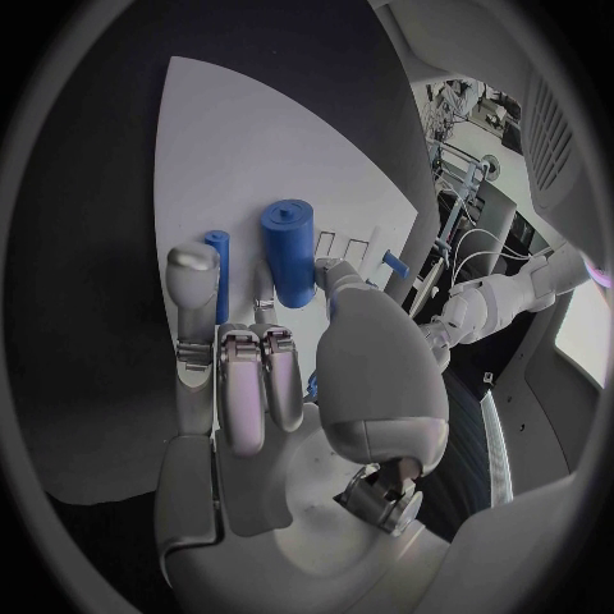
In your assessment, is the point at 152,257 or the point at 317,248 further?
the point at 317,248

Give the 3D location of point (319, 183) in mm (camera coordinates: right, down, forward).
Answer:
(13, -76, 120)

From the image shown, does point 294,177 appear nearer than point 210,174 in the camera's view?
No

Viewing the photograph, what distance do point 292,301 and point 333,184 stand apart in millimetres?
84

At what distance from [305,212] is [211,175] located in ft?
0.191

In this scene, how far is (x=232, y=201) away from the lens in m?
0.089

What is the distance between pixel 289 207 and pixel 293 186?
1.9cm

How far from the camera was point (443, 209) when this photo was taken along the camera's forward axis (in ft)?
4.428

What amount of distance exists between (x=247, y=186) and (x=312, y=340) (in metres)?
0.183

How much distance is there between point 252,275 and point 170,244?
0.060 meters

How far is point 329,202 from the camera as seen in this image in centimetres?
13.6

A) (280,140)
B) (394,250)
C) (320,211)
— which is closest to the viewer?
(280,140)

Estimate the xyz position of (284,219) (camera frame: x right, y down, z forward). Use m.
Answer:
(-0.011, -0.042, 0.100)

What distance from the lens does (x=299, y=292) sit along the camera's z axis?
0.126 m

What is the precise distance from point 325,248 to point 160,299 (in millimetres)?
137

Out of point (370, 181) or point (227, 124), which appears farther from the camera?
point (370, 181)

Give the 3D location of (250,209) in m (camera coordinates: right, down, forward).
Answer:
(-0.033, -0.048, 0.098)

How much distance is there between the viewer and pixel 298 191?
0.113 metres

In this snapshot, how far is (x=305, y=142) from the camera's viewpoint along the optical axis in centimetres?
9.6

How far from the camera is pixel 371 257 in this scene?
23.0 cm

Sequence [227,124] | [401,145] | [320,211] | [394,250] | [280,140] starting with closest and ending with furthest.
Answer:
[227,124]
[280,140]
[320,211]
[401,145]
[394,250]

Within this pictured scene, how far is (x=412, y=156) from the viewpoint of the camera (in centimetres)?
19.2

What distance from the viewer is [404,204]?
23.6 centimetres
